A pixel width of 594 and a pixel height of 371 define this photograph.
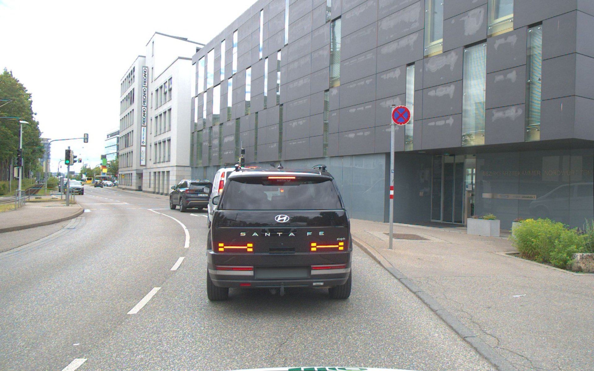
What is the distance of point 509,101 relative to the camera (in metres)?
14.9

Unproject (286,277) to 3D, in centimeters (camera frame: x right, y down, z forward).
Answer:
(-19, 106, 588)

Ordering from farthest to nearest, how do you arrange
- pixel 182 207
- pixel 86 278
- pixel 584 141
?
pixel 182 207
pixel 584 141
pixel 86 278

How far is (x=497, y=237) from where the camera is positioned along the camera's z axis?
15.2m

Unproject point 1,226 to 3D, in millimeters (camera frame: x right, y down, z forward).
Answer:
(-9630, 1355, 15995)

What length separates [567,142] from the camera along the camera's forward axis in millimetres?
14447

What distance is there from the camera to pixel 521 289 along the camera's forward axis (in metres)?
7.19

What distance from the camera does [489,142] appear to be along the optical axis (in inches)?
617

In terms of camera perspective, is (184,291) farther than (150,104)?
No

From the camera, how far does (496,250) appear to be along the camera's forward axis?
457 inches

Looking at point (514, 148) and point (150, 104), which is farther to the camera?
point (150, 104)

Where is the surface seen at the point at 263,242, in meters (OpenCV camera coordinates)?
(-0.44, 0.66, 5.80)

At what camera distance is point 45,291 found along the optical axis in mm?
7248

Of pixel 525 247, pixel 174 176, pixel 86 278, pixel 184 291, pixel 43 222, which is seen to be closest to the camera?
pixel 184 291

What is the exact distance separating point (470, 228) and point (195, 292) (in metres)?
11.7

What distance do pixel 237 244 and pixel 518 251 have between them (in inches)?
322

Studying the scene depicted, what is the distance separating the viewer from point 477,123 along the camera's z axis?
1627 cm

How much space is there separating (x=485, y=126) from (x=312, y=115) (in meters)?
11.8

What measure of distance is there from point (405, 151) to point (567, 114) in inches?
297

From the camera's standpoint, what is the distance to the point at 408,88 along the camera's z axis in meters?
19.3

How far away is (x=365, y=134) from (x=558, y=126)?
9.25 meters

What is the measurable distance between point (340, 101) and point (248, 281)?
18799mm

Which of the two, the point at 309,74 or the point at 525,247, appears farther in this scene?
the point at 309,74
